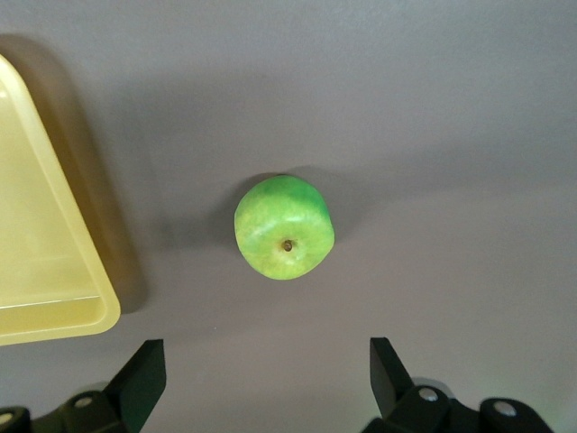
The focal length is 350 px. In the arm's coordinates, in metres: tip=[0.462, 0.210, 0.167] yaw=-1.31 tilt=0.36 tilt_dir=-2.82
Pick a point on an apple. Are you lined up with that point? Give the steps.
Apple: pixel (284, 228)
Going straight down, the gripper lands at: (270, 235)
Gap right in the image ≈ 0.011 m
Gap up in the image ≈ 0.005 m
Image right, in the arm's axes = (cos(yaw), sin(yaw)) = (cos(-1.31), sin(-1.31)) = (0.258, -0.966)
Image up, in the arm's axes = (-sin(yaw), cos(yaw)) = (0.966, 0.258)
Move = gap right × image right + gap up × image up = 0.011 × (0.258, -0.966) + 0.005 × (0.966, 0.258) = (0.008, -0.009) m
Goal = tip + move = (0.462, 0.210) + (0.008, -0.009) = (0.470, 0.201) m
Distance to move = √(0.008² + (-0.009)²) = 0.012 m
Lined up (within 0.02 m)? 0.012 < 0.02, so yes
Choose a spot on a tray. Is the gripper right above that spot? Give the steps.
Tray: pixel (54, 311)
Going straight down, the gripper lands at: (270, 235)
Gap right in the image ≈ -0.223 m
Gap up in the image ≈ -0.113 m
Image right, in the arm's axes = (cos(yaw), sin(yaw)) = (cos(-1.31), sin(-1.31)) = (0.258, -0.966)
Image up, in the arm's axes = (-sin(yaw), cos(yaw)) = (0.966, 0.258)
Move = gap right × image right + gap up × image up = -0.223 × (0.258, -0.966) + (-0.113) × (0.966, 0.258) = (-0.167, 0.186) m
Goal = tip + move = (0.462, 0.210) + (-0.167, 0.186) = (0.295, 0.396) m
Distance to move = √((-0.167)² + 0.186²) = 0.250 m
Lined up (within 0.02 m)? 0.250 ≥ 0.02, so no
